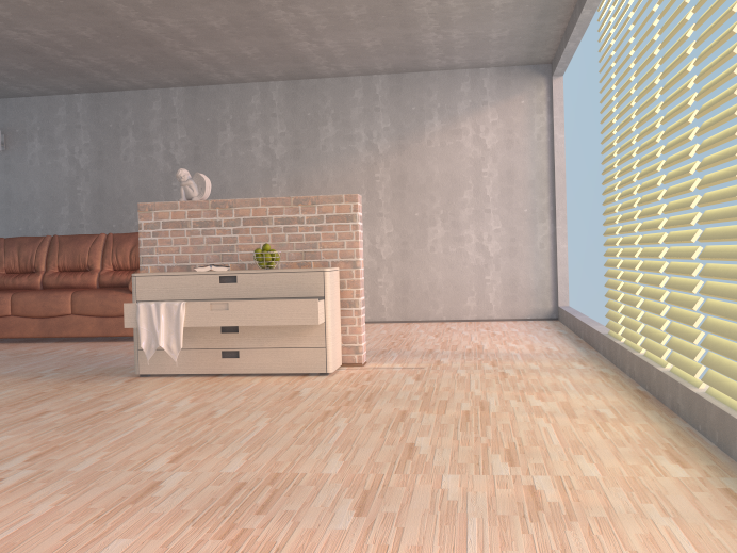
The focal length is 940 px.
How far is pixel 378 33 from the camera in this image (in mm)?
7649

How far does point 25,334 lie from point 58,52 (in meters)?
2.43

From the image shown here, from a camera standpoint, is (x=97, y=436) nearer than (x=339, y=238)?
Yes

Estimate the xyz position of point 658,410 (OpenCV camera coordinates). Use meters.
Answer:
(1.20, 0.56, 4.01)

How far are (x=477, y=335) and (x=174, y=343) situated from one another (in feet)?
10.7

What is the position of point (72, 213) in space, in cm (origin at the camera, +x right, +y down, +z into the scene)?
(-312, -66, 978)

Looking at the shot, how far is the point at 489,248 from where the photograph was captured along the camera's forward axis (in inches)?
367

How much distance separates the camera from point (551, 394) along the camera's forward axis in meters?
4.50

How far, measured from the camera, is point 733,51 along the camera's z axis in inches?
119

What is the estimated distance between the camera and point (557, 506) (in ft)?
8.34

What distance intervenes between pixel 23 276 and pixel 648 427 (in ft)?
21.8

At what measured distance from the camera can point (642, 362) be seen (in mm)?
4658

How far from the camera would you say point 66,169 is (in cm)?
978

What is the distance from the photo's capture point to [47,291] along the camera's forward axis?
806 centimetres

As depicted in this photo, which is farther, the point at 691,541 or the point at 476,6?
the point at 476,6

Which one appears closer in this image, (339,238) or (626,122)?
(626,122)

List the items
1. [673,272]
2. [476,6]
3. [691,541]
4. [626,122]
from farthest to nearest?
1. [476,6]
2. [626,122]
3. [673,272]
4. [691,541]

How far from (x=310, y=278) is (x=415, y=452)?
7.33 ft

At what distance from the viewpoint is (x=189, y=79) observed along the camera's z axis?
30.2ft

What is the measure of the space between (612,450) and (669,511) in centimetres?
77

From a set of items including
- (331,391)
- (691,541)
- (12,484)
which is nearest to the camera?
(691,541)

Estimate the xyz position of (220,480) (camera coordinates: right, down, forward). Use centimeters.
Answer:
(-46, 63, 289)

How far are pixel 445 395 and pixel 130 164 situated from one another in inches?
242
